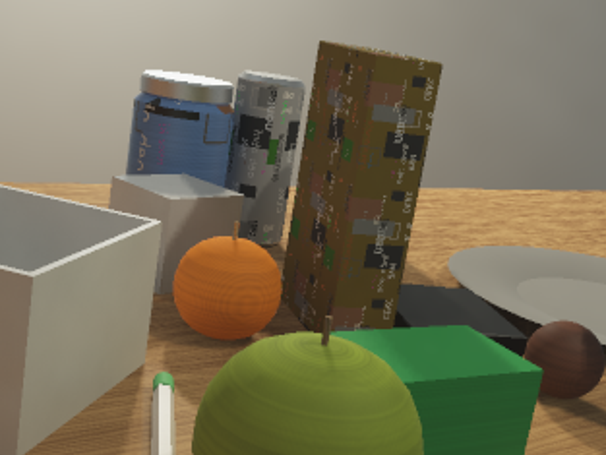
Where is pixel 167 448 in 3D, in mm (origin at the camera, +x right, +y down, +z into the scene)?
(-54, 87, 350)

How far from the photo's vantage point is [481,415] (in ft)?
1.196

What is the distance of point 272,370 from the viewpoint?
0.947ft

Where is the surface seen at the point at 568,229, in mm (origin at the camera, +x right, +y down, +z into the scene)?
(294, 2, 975)

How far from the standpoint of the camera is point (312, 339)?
30.6 centimetres

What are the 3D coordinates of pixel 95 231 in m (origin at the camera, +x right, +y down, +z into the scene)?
(-0.103, 0.002, 0.437)

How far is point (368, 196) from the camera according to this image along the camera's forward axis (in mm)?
481

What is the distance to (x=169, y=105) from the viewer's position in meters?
0.624

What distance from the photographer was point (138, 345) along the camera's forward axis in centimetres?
43.5

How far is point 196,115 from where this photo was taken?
0.625 meters

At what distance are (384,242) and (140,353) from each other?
0.147 meters

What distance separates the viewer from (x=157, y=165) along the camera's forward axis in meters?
0.633

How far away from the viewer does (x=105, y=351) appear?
0.399 m
